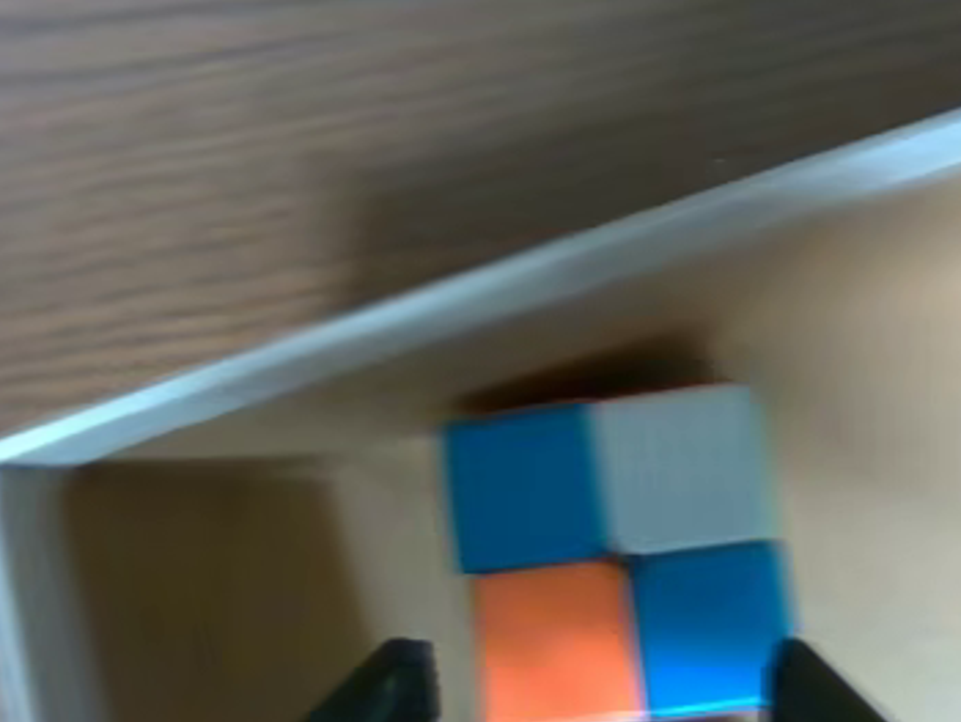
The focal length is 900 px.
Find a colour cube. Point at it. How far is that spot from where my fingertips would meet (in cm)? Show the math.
Where the fingertips would meet: pixel (570, 688), depth ≈ 9.5 cm
Colour cube: pixel (608, 492), depth ≈ 13.7 cm
Forward = object depth − fingertip depth = 13.7 − 9.5 = 4.2 cm
Right of the fingertips ≈ 0.5 cm
Down from the fingertips ≈ -1.5 cm
Total distance = √(forward² + right² + down²) = √(4.2² + 0.5² + (-1.5)²) = 4.5 cm
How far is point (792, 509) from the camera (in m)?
0.186
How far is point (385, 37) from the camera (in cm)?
21.1
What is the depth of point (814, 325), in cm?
19.0
